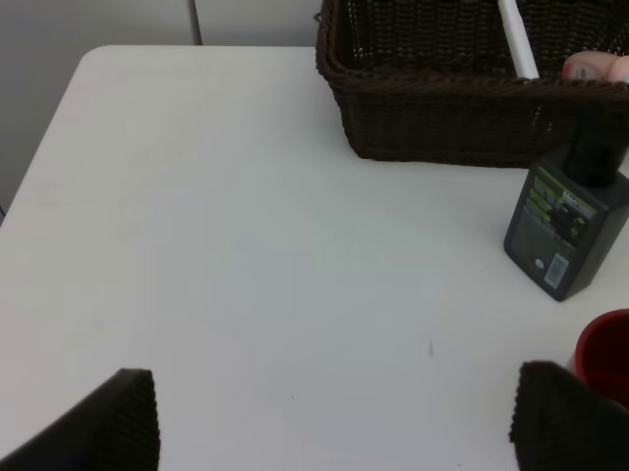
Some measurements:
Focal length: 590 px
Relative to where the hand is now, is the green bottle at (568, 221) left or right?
right
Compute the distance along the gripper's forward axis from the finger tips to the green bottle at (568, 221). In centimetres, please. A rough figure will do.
~26 cm
